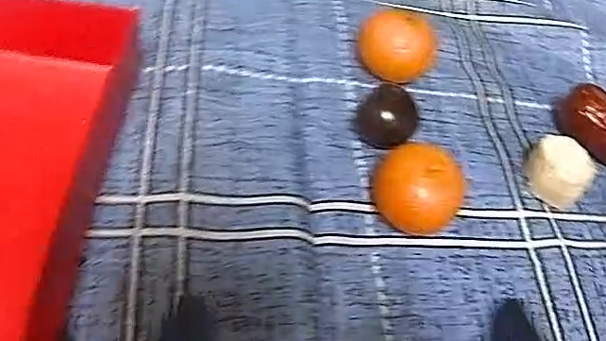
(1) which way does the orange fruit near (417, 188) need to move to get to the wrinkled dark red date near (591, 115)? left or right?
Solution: right
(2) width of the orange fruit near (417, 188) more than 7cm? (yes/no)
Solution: no
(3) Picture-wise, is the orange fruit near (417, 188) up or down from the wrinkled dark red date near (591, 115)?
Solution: down
